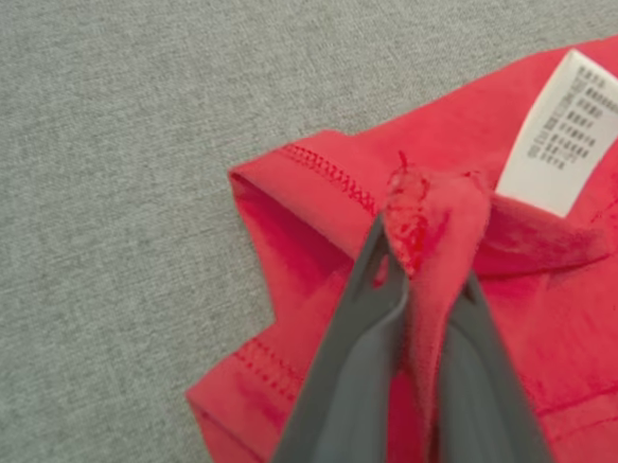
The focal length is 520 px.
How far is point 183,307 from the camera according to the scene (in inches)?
5.41

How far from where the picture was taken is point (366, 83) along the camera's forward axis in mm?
166

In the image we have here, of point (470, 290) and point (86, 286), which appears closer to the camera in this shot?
point (470, 290)

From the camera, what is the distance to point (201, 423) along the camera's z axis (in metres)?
0.125

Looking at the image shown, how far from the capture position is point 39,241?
0.144 meters

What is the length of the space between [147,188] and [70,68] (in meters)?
0.050

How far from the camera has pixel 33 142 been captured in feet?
0.509

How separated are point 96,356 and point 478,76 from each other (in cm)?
14.1

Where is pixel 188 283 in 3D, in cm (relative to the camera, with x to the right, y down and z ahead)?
(-3.0, 1.3, 14.0)

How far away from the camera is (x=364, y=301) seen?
79 millimetres

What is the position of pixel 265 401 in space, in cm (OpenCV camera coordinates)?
(-0.9, 3.8, 12.3)

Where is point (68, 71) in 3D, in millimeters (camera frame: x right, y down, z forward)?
(-72, -49, 166)

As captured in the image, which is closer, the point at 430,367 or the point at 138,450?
the point at 430,367

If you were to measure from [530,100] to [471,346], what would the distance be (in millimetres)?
108

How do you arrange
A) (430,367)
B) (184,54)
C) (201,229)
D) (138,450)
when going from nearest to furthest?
(430,367), (138,450), (201,229), (184,54)

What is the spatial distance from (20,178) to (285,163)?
0.073 m

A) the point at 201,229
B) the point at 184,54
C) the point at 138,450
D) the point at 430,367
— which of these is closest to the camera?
the point at 430,367

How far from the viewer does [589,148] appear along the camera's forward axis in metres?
0.100

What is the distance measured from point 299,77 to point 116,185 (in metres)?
0.064

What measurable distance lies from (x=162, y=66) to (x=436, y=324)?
0.430 ft

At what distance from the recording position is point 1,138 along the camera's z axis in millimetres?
156

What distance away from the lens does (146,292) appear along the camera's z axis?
0.139 metres
